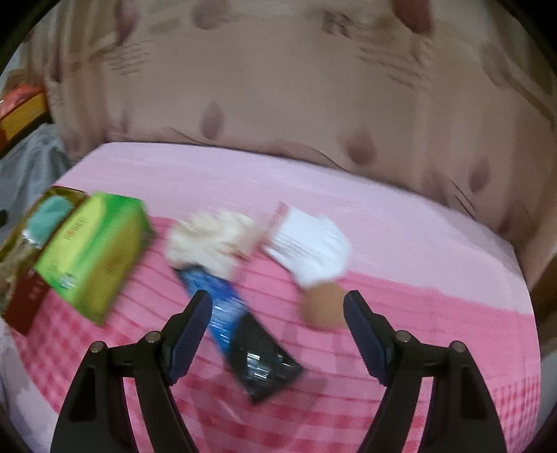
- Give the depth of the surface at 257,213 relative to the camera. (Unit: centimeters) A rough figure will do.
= 28
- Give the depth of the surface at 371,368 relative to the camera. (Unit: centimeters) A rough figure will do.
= 7
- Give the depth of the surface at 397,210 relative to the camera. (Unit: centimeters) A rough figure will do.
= 31
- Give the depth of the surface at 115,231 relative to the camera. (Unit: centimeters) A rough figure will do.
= 16
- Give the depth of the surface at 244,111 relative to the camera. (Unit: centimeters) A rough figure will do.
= 34
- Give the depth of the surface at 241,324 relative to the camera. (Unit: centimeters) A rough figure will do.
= 17
